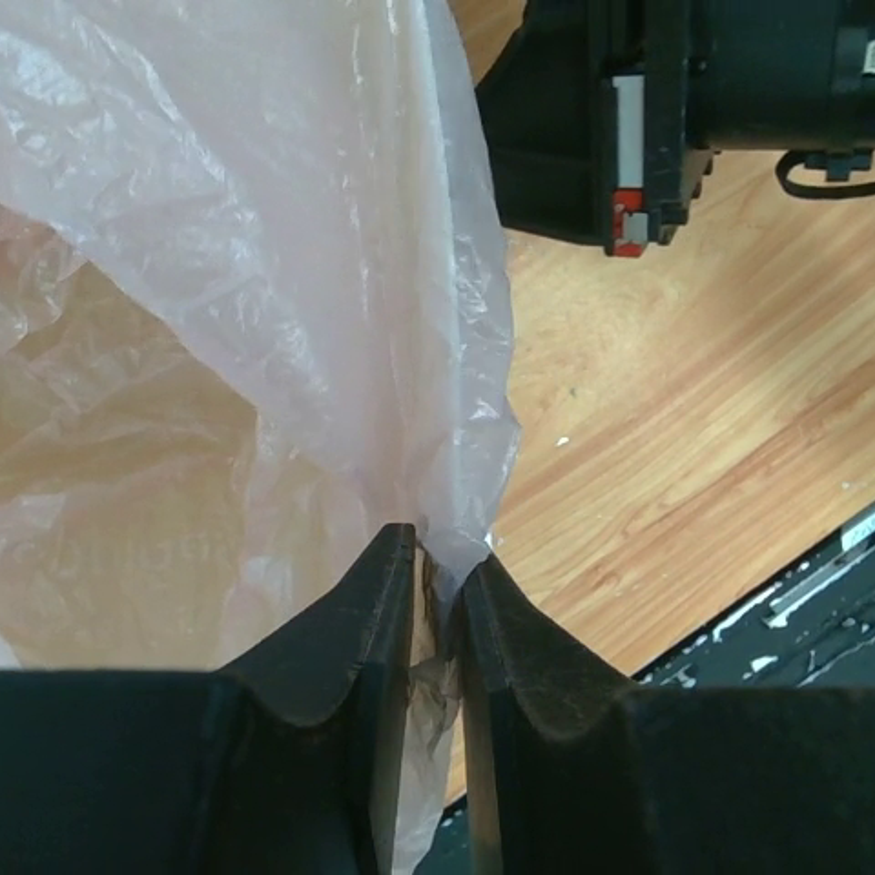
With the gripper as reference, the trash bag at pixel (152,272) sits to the left.
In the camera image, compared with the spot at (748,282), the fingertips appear lower.
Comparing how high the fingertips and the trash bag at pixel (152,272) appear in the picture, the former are lower.
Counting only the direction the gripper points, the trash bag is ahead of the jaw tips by 4.2 centimetres.
